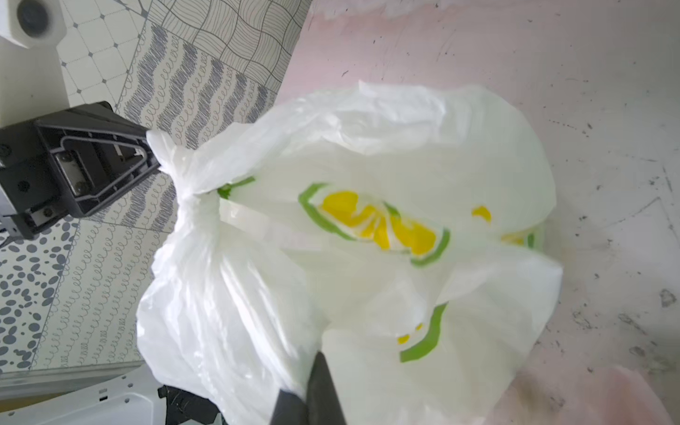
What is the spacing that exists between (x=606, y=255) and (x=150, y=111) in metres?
0.642

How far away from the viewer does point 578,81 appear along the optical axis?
0.302m

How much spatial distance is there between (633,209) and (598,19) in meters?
0.161

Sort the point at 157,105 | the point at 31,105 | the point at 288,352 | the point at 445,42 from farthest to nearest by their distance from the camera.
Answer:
the point at 157,105 → the point at 445,42 → the point at 31,105 → the point at 288,352

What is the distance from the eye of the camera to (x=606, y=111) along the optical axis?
0.287 metres

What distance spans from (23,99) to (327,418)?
10.00 inches

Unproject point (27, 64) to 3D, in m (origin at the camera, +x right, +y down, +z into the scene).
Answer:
(-0.199, -0.088, 0.172)

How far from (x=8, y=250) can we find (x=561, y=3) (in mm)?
827

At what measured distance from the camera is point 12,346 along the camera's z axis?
53.5 cm

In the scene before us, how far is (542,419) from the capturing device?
0.929 ft

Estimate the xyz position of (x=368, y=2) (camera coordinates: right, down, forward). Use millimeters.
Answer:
(43, -312, 492)

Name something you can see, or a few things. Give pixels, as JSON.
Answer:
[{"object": "knot", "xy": [199, 205]}]

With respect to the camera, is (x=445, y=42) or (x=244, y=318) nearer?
(x=244, y=318)

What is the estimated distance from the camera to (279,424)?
2.74 inches

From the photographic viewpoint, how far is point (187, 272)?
0.100m

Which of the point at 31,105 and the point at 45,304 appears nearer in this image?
the point at 31,105

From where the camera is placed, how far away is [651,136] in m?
0.268

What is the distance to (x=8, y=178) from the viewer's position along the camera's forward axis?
6.46 inches
